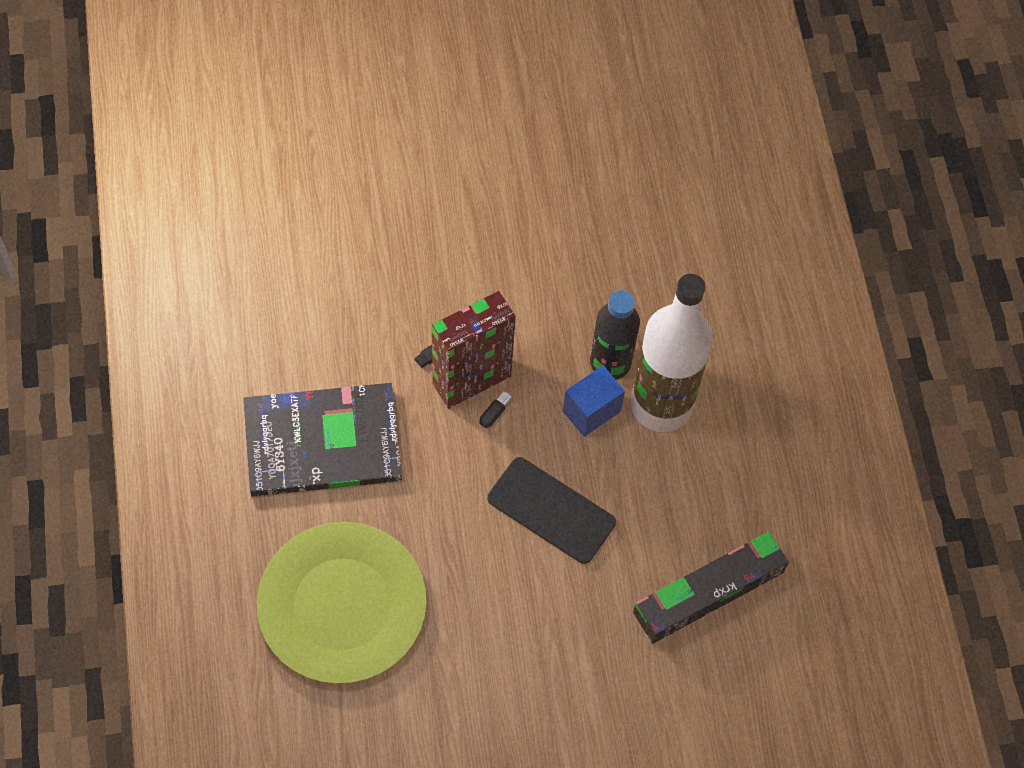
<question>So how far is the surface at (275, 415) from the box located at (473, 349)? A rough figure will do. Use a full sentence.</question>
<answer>From the surface at (275, 415) to the box located at (473, 349) it is 26 cm.</answer>
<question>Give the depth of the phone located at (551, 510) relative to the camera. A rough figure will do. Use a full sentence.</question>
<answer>The phone located at (551, 510) has a depth from the camera of 219 cm.</answer>
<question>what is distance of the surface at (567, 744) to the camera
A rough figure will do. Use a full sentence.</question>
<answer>Measured from the camera, the surface at (567, 744) is 208 cm away.</answer>
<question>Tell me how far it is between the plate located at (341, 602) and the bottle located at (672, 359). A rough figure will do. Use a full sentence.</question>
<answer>A string stretched from the plate located at (341, 602) to the bottle located at (672, 359) would measure 47 cm.</answer>
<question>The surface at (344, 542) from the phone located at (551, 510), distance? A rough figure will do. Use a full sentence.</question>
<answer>Between the surface at (344, 542) and the phone located at (551, 510), the distance is 24 cm.</answer>
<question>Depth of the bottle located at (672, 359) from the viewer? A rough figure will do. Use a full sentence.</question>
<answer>Measured from the camera, the bottle located at (672, 359) is 208 cm away.</answer>
